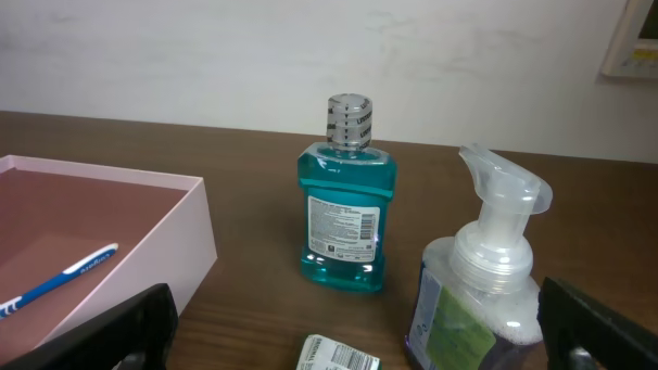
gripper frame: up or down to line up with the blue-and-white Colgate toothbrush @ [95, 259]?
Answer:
Down.
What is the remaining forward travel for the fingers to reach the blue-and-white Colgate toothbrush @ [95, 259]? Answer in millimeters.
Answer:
Roughly 192 mm.
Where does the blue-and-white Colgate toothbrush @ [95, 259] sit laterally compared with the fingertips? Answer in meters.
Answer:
0.237 m to the left.
